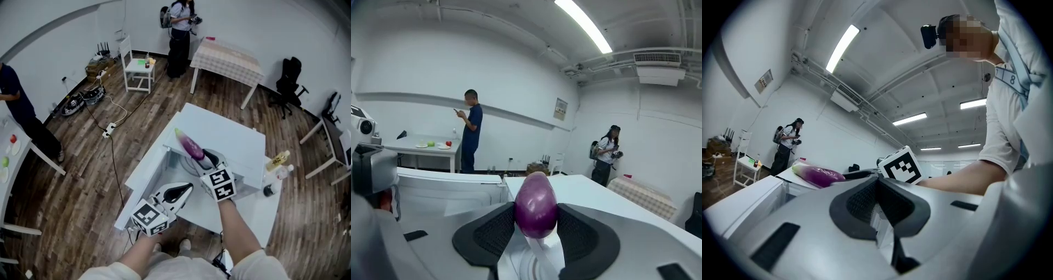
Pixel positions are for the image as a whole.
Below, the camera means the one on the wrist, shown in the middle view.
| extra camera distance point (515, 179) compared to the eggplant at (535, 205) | 0.14 m. |
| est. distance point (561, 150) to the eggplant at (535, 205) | 3.51 m. |
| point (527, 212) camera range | 0.09 m. |
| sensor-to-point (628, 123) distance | 1.88 m. |
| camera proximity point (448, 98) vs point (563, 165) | Point (448, 98). |
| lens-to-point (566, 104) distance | 3.09 m. |
